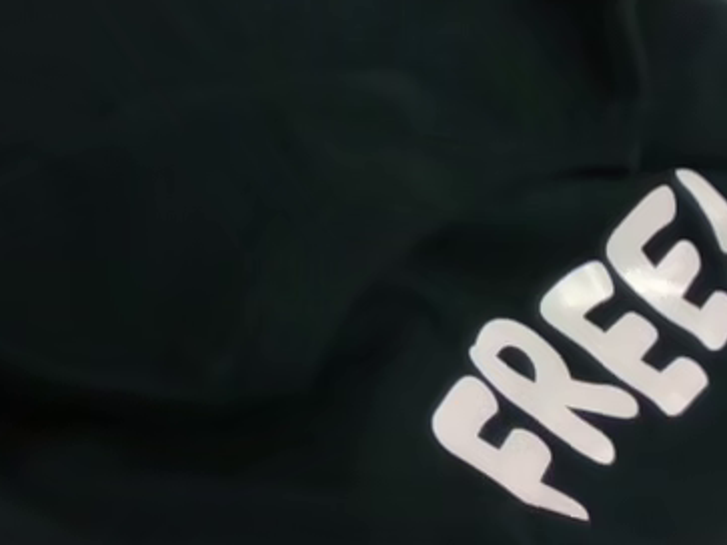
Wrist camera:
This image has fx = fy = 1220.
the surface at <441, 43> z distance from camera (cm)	48
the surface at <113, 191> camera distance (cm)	36
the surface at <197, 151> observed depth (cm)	38
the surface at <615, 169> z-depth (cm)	47
